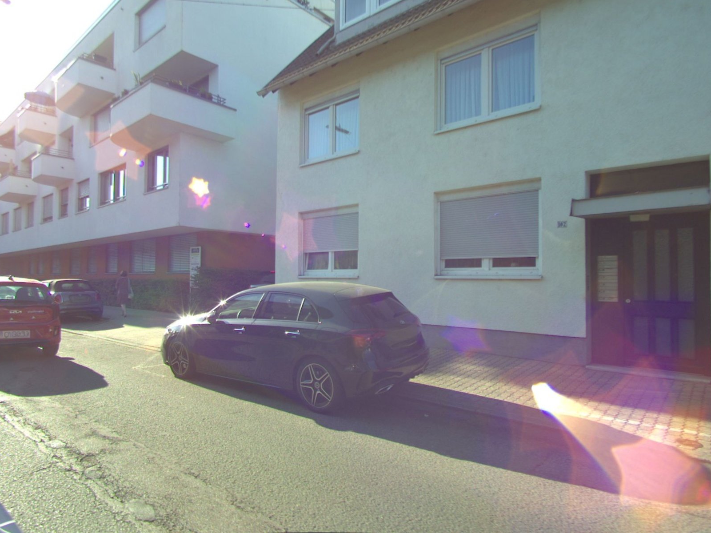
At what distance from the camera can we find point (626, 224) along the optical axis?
6.38 m

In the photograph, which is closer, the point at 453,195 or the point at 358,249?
the point at 453,195

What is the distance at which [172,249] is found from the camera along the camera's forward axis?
18174mm

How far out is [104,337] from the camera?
1272 centimetres

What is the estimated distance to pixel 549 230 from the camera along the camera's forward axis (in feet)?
24.3

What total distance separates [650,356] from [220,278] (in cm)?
1316

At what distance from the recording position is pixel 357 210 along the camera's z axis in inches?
390

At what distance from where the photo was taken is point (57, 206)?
23.4 m

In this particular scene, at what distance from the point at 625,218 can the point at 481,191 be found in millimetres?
2456

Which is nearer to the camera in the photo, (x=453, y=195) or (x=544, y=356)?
(x=544, y=356)

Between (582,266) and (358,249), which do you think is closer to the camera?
(582,266)

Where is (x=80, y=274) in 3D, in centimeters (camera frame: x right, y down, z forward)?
(-1607, 47, 2470)

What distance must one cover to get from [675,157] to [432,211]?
373 cm

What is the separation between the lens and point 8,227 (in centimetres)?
3051

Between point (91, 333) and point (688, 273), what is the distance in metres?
15.1

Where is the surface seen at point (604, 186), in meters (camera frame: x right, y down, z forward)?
(3.85, -1.21, 7.21)

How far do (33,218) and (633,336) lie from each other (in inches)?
1228

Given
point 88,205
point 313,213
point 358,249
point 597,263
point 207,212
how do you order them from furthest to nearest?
1. point 88,205
2. point 207,212
3. point 313,213
4. point 358,249
5. point 597,263

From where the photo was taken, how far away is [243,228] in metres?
16.9

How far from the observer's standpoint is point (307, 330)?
20.5 feet

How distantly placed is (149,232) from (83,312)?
11.8 feet

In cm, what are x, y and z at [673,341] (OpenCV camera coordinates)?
(450, 103, 669)

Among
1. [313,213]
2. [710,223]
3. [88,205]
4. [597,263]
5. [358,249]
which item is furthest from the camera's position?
[88,205]
